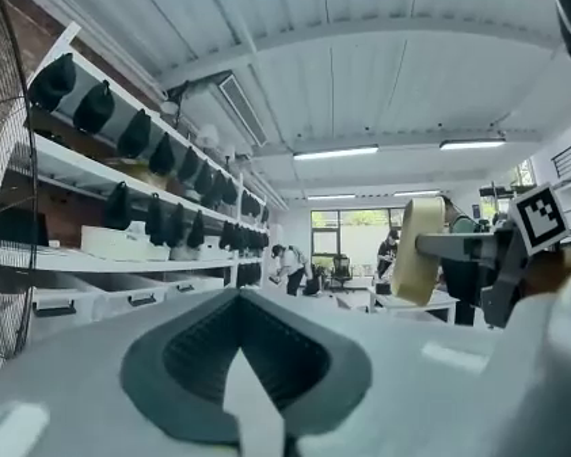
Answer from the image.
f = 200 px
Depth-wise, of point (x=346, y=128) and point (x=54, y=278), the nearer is point (x=54, y=278).
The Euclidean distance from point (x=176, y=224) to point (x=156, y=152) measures 0.45 m.
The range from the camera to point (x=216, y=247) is 1.71 m.
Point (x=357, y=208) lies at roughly 6.00 m from the camera.
